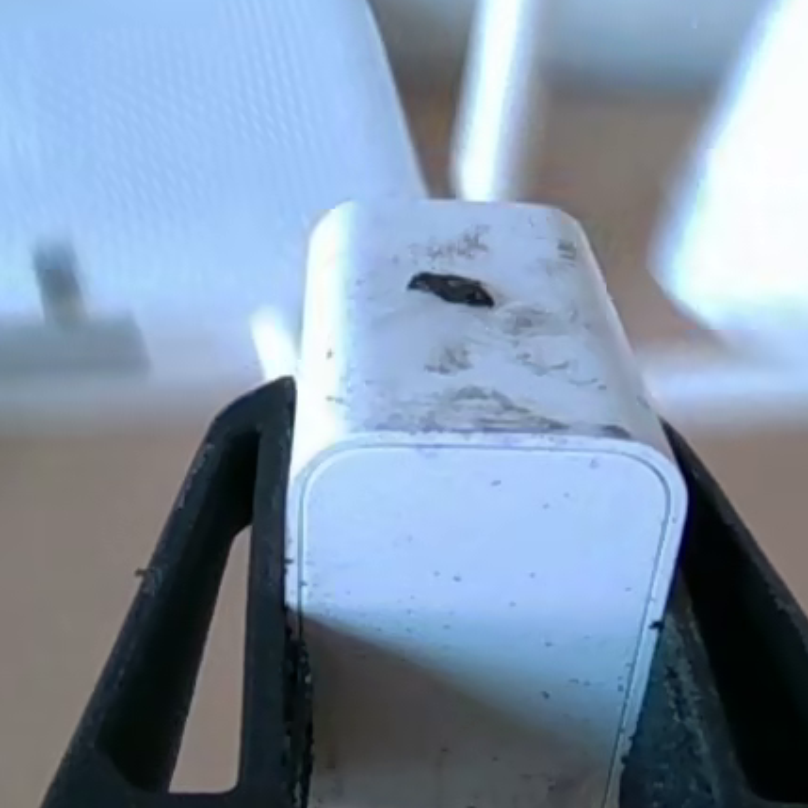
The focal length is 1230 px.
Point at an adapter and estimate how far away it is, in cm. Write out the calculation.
Position in the image: (477, 616)
Opposite edges: (290, 569), (673, 569)
Size in the image = 673 - 290 = 383 px
Physical size: about 3.0 cm
Distance = focal length * physical size / size in the image = 1230 * 3.0 / 383 = 9.6 cm
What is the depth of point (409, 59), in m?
0.36
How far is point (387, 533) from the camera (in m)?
0.09
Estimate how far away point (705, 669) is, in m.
0.09
